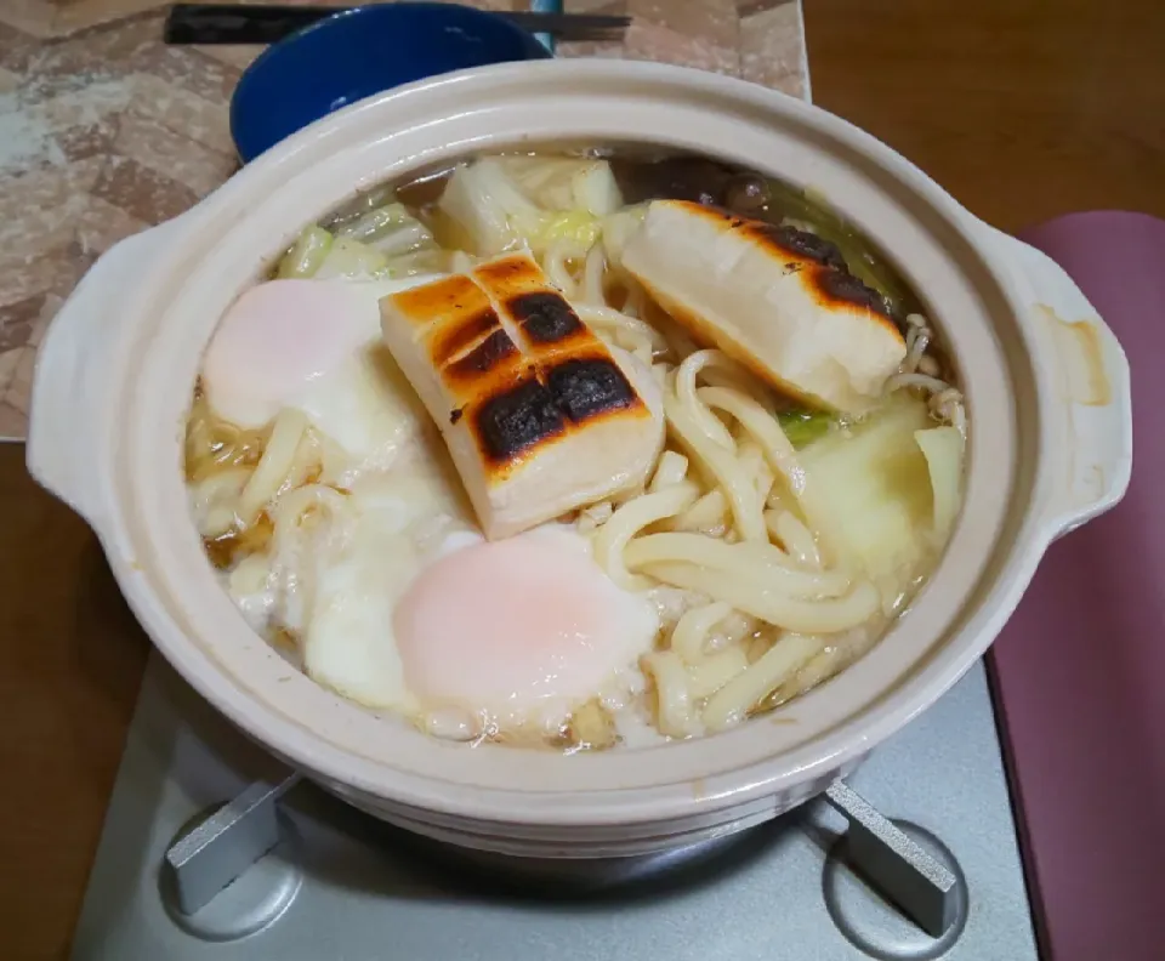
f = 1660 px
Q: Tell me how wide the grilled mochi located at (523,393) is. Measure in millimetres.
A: The breadth of the grilled mochi located at (523,393) is about 37 millimeters.
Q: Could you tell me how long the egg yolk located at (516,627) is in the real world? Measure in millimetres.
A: The true length of the egg yolk located at (516,627), not its pixel size, is 49 millimeters.
